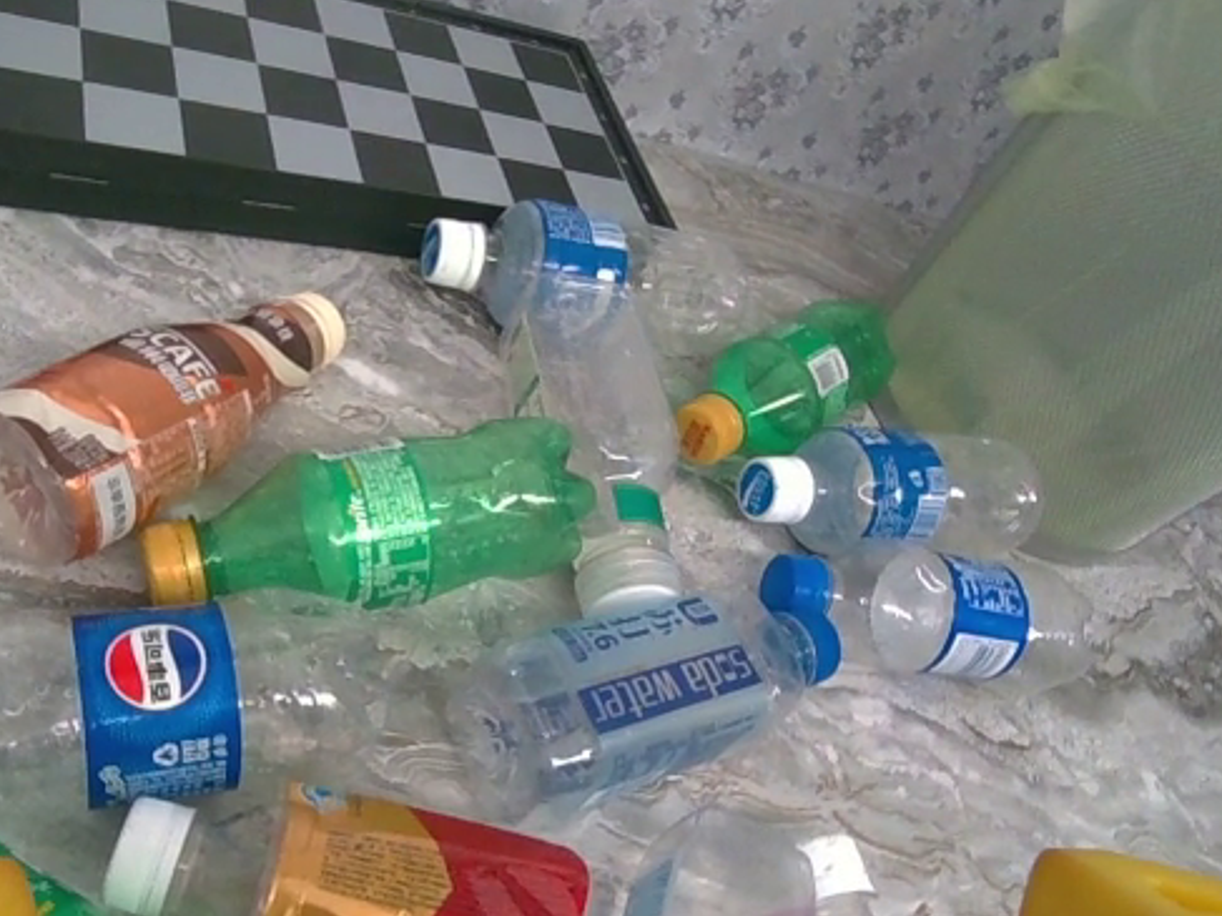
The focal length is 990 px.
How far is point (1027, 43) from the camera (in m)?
0.693
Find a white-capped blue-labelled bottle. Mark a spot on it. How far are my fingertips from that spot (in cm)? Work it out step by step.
Where the fingertips would meet: pixel (522, 911), depth ≈ 9.3 cm
White-capped blue-labelled bottle: pixel (957, 495), depth ≈ 46.8 cm
Forward = object depth - fingertip depth = 46.8 - 9.3 = 37.5 cm
Right of the fingertips ≈ 21.3 cm
Down from the fingertips ≈ -5.7 cm
Distance = √(forward² + right² + down²) = √(37.5² + 21.3² + (-5.7)²) = 43.5 cm
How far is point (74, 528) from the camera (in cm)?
29.8
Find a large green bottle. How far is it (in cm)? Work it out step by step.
Pixel: (784, 382)
Edge pixels: (758, 337), (809, 436)
Span in pixels = √((809 - 758)² + (436 - 337)²) = 111 px
Physical span ≈ 5.4 cm
Depth = focal length · physical span / span in pixels = 990 · 5.4 / 111 = 48.2 cm
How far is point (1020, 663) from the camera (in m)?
0.436
